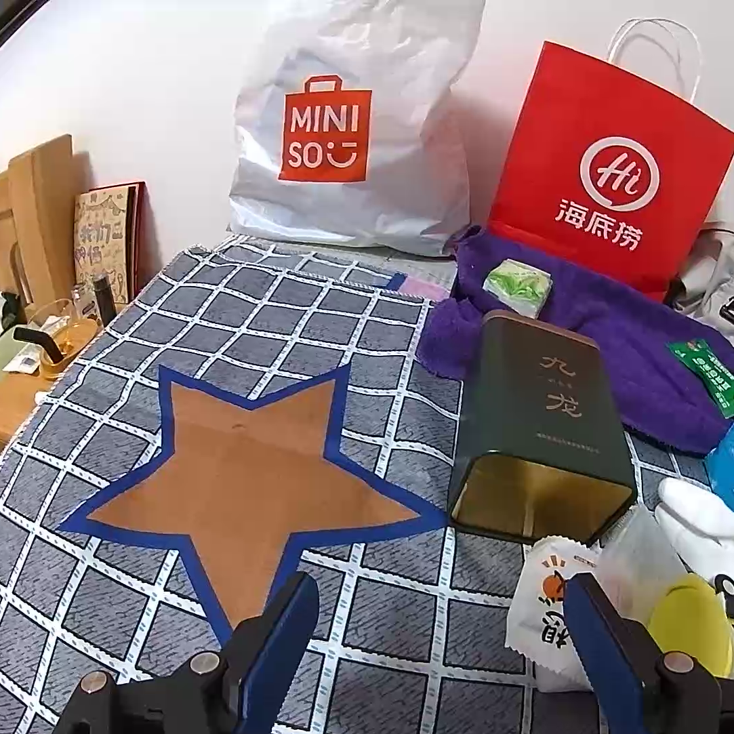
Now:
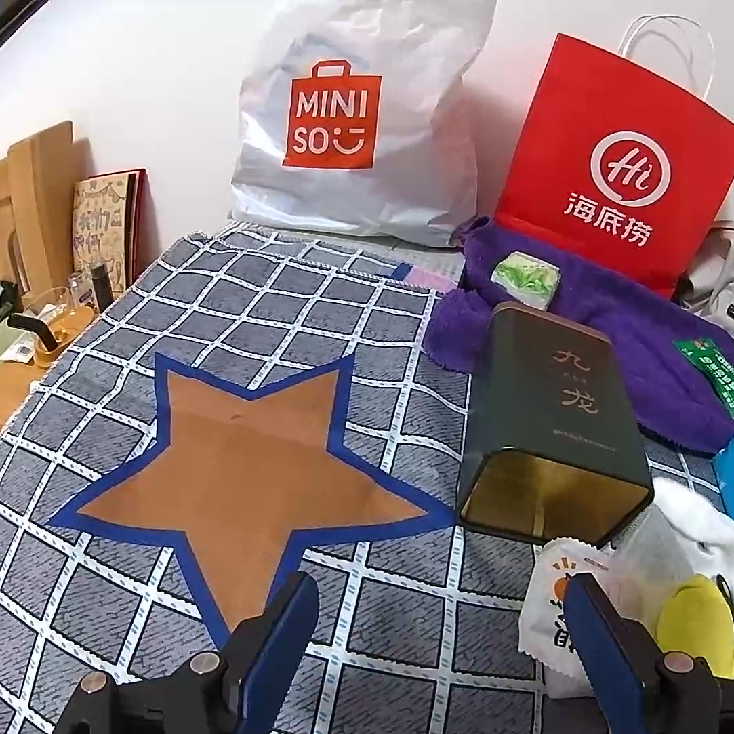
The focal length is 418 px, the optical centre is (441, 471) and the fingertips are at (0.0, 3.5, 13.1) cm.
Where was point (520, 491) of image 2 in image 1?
[510, 493]
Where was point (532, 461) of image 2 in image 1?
[520, 464]
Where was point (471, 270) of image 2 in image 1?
[463, 278]
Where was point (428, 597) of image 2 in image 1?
[421, 595]
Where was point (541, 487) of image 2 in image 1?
[530, 489]
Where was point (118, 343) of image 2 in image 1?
[123, 355]
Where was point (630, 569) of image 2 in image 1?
[619, 568]
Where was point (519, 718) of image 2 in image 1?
[509, 711]
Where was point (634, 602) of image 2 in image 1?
[627, 600]
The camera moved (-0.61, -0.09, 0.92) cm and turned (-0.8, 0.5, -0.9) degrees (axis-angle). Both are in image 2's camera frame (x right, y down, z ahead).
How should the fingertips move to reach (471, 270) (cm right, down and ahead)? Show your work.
Same point in image 1: (463, 278)
Lens distortion: too large to triangulate
Depth by eye ≈ 30.2 cm
Right of the camera ≈ 2.4 cm
Down from the camera ≈ -15.9 cm
From the fingertips = (right, down, depth) - fingertips = (2.4, -15.9, 30.2) - (0.0, 3.5, 13.1) = (2.4, -19.4, 17.1) cm
Is that point where the fingertips would close? no
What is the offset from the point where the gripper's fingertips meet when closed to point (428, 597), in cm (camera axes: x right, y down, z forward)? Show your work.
Same point in image 1: (421, 595)
Lens distortion: too large to triangulate
Depth by eye ≈ 17.6 cm
Right of the camera ≈ -0.6 cm
Down from the camera ≈ 5.5 cm
From the fingertips = (right, down, depth) - fingertips = (-0.6, 5.5, 17.6) - (0.0, 3.5, 13.1) = (-0.6, 2.0, 4.5) cm
Is that point where the fingertips would close? no
